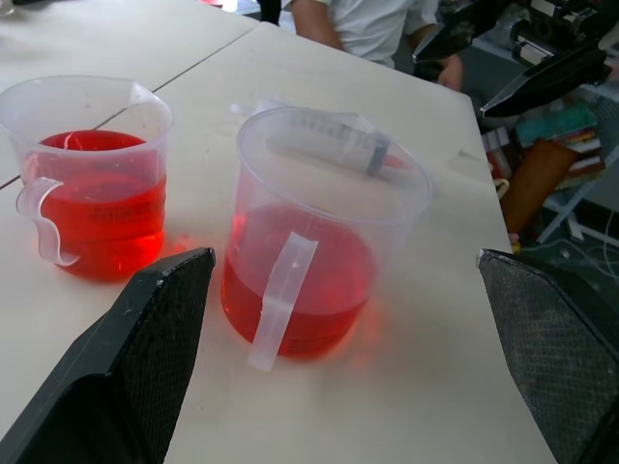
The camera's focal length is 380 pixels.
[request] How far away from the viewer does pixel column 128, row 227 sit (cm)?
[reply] Roughly 19.4 cm from the viewpoint.
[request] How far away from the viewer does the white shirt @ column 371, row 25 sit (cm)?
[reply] Roughly 88.4 cm from the viewpoint.
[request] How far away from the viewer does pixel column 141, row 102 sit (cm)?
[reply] Roughly 20.4 cm from the viewpoint.
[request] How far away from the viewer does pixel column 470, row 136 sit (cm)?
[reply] Roughly 50.6 cm from the viewpoint.
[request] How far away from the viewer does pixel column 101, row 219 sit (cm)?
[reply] Roughly 18.0 cm from the viewpoint.
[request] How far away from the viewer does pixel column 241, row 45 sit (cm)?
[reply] Roughly 53.3 cm from the viewpoint.
